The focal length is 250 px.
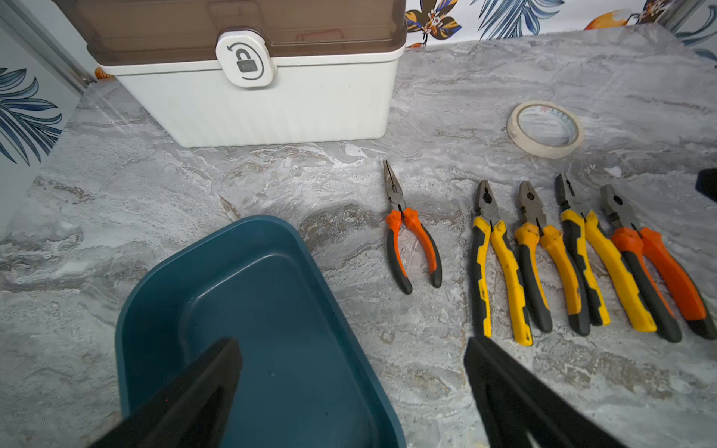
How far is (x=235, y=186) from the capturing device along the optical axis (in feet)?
1.13

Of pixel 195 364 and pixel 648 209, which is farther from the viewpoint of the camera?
pixel 648 209

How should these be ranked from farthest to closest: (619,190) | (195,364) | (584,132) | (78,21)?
(584,132) > (619,190) > (78,21) > (195,364)

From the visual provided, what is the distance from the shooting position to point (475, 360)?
0.282ft

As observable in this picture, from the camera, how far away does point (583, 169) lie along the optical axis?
13.48 inches

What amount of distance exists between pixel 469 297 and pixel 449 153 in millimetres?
189

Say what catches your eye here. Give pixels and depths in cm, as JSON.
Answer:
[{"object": "pliers", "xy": [532, 209], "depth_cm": 29.8}, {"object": "tape roll", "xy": [545, 130], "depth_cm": 37.7}, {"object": "white case", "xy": [263, 101], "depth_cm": 29.9}, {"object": "storage box", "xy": [272, 310], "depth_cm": 26.6}]

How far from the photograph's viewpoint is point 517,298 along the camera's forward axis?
25.4cm

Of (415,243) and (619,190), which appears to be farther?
(619,190)

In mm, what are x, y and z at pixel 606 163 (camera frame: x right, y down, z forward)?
(351, -61, 346)

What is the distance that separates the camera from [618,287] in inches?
10.38

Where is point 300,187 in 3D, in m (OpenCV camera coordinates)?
(-0.072, -0.031, 0.341)

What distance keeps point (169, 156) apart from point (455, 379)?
0.45 metres

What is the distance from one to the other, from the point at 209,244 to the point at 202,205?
0.352ft

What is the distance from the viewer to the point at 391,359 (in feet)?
0.80

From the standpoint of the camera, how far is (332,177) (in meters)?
0.35

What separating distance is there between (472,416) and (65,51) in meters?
0.78

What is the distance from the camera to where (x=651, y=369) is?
0.23 meters
